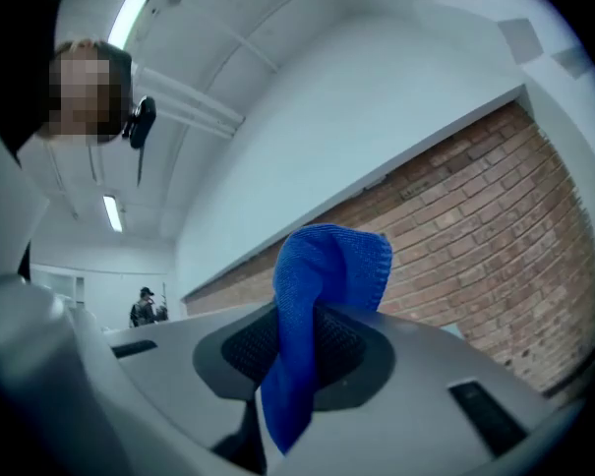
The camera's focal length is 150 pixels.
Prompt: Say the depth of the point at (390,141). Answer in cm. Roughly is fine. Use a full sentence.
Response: The point at (390,141) lies at roughly 47 cm from the camera.

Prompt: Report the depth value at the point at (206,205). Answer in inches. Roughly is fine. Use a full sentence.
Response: In this image, the depth of the point at (206,205) is roughly 70 in.

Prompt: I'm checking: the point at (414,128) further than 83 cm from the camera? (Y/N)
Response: N

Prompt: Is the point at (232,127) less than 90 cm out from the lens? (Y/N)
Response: N

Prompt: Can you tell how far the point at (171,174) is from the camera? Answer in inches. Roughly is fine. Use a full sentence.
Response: The point at (171,174) is at a depth of 76 in.

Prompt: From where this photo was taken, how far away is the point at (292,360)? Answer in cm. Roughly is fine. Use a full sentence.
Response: From the viewpoint of this photo, the point at (292,360) is 9 cm away.

